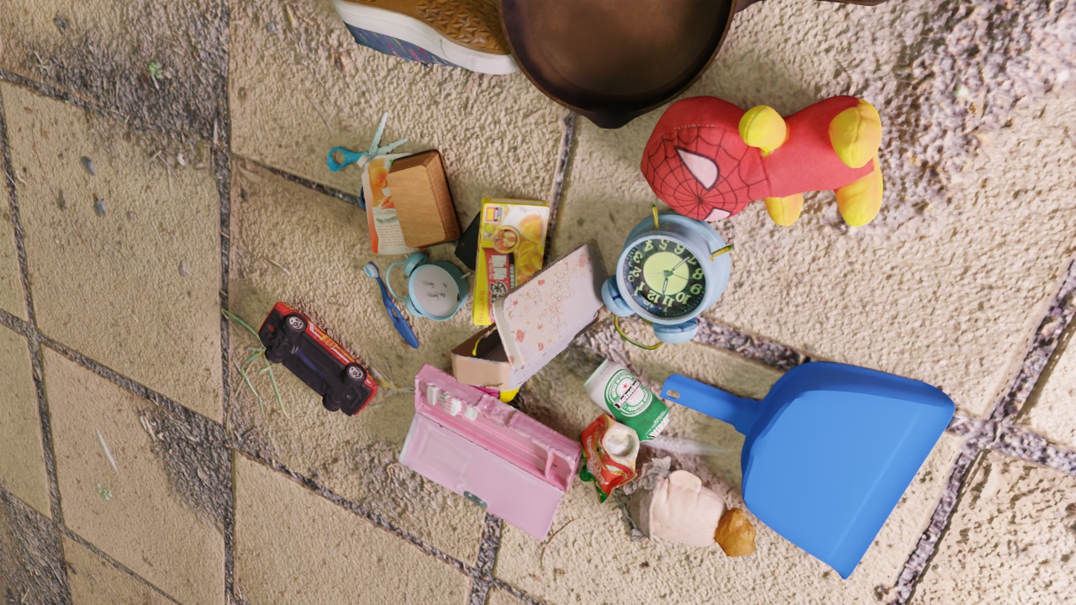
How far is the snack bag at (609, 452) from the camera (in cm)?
91.9
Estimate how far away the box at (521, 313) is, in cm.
81.4
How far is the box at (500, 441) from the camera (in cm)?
99.9
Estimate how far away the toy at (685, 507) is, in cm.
89.4
